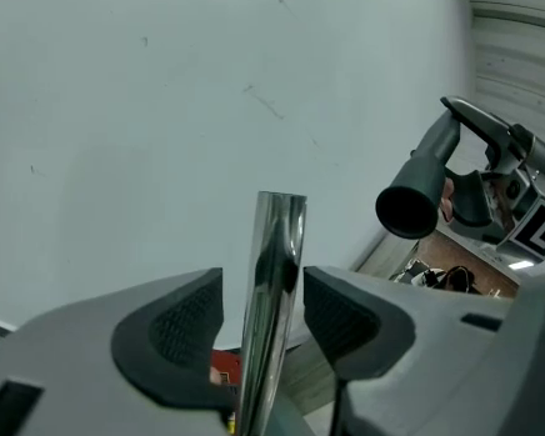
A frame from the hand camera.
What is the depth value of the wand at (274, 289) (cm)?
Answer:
~10.0 cm
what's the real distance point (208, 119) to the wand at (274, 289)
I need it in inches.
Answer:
~9.8 in
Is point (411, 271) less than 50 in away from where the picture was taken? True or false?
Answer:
false
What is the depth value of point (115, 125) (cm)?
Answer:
~18.4 cm
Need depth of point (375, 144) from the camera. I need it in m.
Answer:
~0.491 m
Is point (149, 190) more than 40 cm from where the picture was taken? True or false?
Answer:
false
